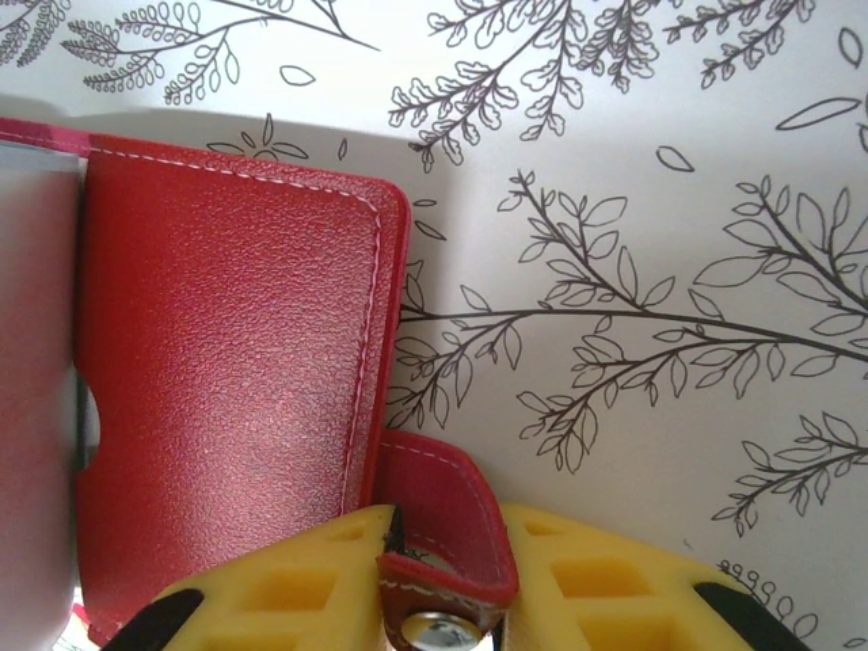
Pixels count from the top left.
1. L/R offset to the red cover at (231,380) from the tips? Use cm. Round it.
Left by 4 centimeters
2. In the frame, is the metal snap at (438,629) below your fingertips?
Yes
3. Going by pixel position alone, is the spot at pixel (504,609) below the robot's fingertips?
Yes
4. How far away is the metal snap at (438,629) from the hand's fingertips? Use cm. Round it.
3 centimeters
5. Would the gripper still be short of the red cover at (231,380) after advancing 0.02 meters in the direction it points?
No
